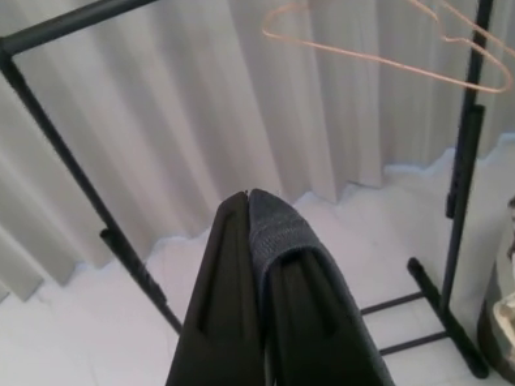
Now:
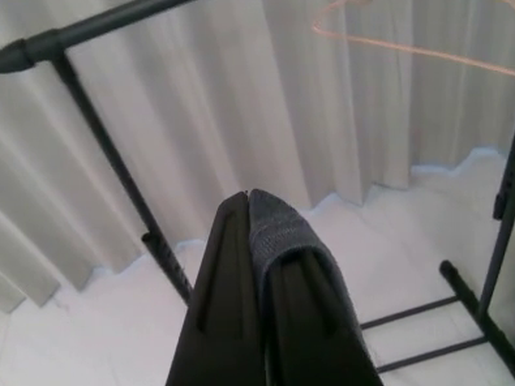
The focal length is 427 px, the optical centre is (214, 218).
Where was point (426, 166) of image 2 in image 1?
[400, 165]
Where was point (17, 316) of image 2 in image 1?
[1, 310]
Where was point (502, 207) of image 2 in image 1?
[452, 207]
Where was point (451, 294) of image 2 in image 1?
[417, 290]
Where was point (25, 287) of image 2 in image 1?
[9, 283]
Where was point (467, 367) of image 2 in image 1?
[427, 360]
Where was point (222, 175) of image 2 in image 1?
[198, 174]
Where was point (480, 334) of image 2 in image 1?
[442, 329]
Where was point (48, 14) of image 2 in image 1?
[22, 16]
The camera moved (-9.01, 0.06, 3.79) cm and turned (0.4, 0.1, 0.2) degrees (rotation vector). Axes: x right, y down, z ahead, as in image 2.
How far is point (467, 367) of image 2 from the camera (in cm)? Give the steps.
In image 1: (427, 360)
Lens distortion: small
Corrected for the turn = (427, 360) rotated by (-0.4, -0.1, -0.2) degrees = (427, 362)
Disparity in x = 427 − 467 = -40 px
Pixels from centre = 427 − 214 = 213 px
Depth = (focal length × move right − pixels from centre × move ahead) ÷ disparity = (427 × (-9.01) − 213 × 3.79) ÷ (-40) = (-3847.27 − 807.27) ÷ (-40) = -4654.54 ÷ (-40) = 116.4 cm
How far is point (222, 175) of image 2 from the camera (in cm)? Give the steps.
In image 1: (198, 174)
Lens distortion: small
Corrected for the turn = (198, 174) rotated by (-0.4, -0.1, -0.2) degrees = (197, 177)
Disparity in x = 197 − 222 = -25 px
Pixels from centre = 197 − 214 = -17 px
Depth = (focal length × move right − pixels from centre × move ahead) ÷ disparity = (427 × (-9.01) − (-17) × 3.79) ÷ (-25) = (-3847.27 − (-64.43)) ÷ (-25) = -3782.84 ÷ (-25) = 151.3 cm
